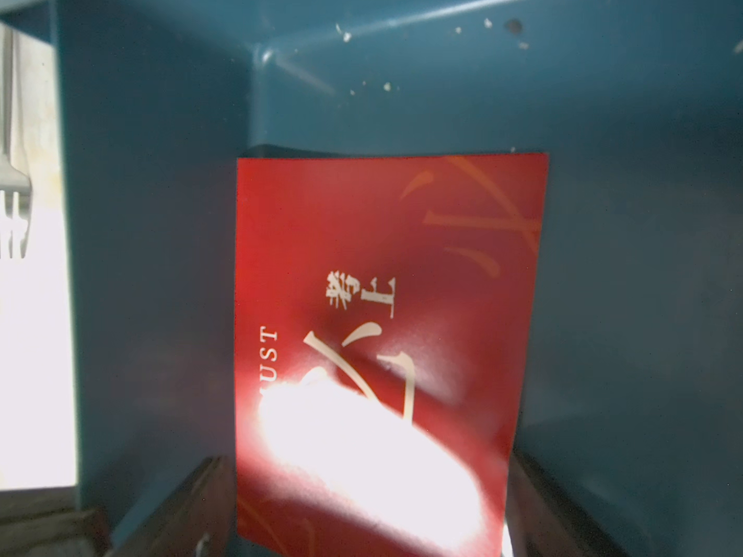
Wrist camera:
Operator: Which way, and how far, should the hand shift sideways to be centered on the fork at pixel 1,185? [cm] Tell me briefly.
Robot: Maybe 25.1cm to the left.
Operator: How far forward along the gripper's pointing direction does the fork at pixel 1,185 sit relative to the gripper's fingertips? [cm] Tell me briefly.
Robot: The fork at pixel 1,185 is 17.0cm ahead.
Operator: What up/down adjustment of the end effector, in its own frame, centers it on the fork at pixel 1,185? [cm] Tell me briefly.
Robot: The fork at pixel 1,185 is 2.5cm up.
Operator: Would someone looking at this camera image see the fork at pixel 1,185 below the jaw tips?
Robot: No.
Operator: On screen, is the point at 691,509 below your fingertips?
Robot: Yes.
